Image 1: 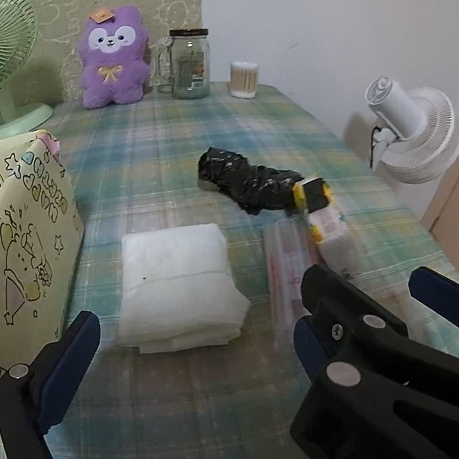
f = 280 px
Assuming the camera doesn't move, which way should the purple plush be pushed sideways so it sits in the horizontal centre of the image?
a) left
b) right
b
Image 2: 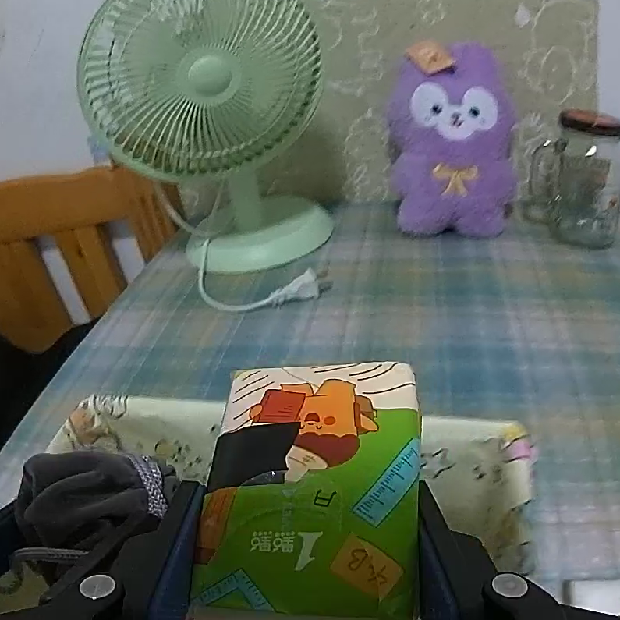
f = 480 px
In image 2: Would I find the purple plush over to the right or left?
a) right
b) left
a
